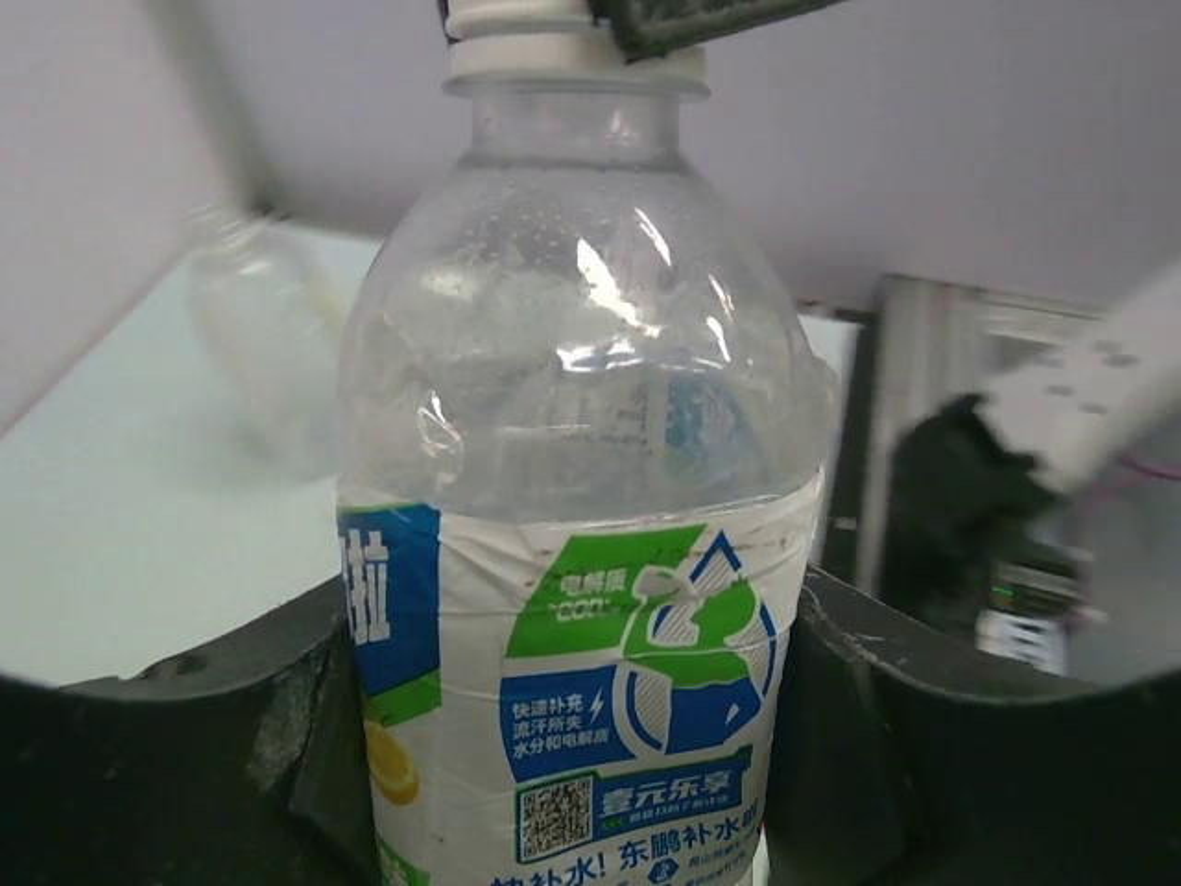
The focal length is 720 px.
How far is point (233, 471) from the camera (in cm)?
60.6
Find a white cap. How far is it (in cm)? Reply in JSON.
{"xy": [526, 37], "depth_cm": 8.6}
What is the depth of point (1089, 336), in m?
0.380
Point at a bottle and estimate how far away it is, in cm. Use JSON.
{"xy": [268, 314], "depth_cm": 47.8}
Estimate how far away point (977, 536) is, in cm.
41.0
